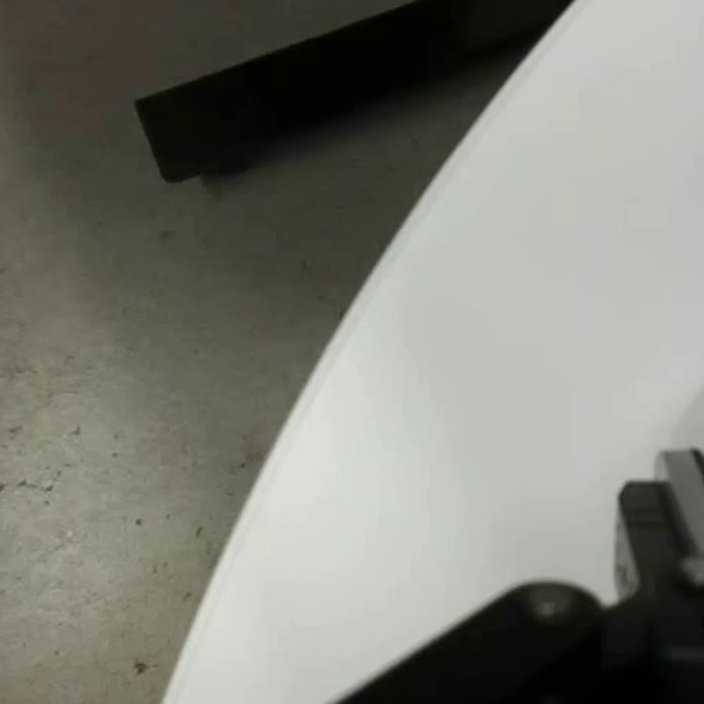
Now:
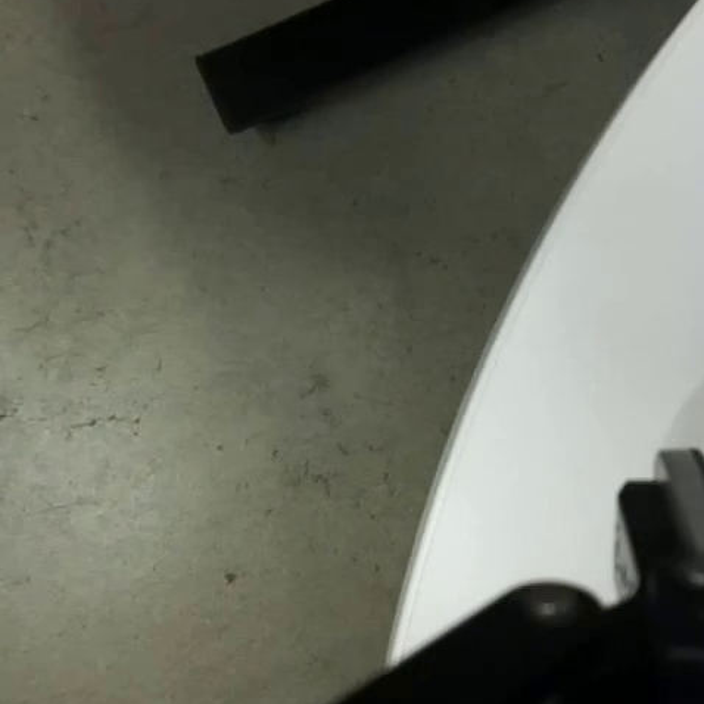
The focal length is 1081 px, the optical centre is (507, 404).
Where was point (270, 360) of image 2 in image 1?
[200, 428]
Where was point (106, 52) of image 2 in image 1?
[46, 91]
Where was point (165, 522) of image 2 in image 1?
[72, 601]
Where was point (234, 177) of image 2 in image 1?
[174, 230]
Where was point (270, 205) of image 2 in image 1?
[211, 261]
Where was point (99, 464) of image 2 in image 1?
[3, 534]
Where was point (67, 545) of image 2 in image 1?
out of view
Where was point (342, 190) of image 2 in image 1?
[290, 249]
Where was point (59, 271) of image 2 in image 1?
out of view
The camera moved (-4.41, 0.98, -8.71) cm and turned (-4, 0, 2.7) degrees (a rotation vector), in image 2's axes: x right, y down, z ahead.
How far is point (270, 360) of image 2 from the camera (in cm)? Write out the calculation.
Match in image 1: (200, 428)
Lens distortion: small
Without the rotation = (200, 428) rotated by (4, 0, -2.7) degrees = (200, 367)
Parallax in x = 200 − 270 = -70 px
Pixels from centre = 200 − 507 = -307 px
Depth = (focal length × move right − pixels from centre × move ahead) / parallax = (1081 × (-4.41) − (-307) × (-8.71)) / (-70) = (-4767.21 − 2673.97) / (-70) = -7441.18 / (-70) = 106.3 cm
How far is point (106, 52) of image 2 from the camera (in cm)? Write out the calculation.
Match in image 1: (46, 91)
Lens distortion: small
Without the rotation = (46, 91) rotated by (4, 0, -2.7) degrees = (19, 30)
Parallax in x = 19 − 106 = -87 px
Pixels from centre = 19 − 507 = -488 px
Depth = (focal length × move right − pixels from centre × move ahead) / parallax = (1081 × (-4.41) − (-488) × (-8.71)) / (-87) = (-4767.21 − 4250.48) / (-87) = -9017.69 / (-87) = 103.7 cm
